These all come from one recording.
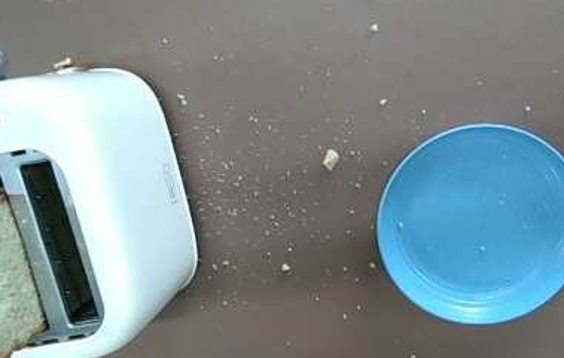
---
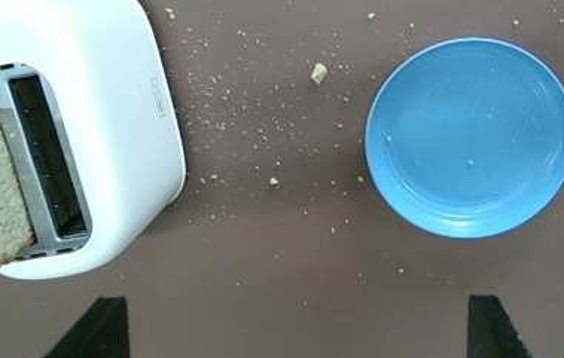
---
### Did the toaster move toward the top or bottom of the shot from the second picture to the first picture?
Bottom.

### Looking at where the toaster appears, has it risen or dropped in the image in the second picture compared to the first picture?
Risen.

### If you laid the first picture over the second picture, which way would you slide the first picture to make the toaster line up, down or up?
Up.

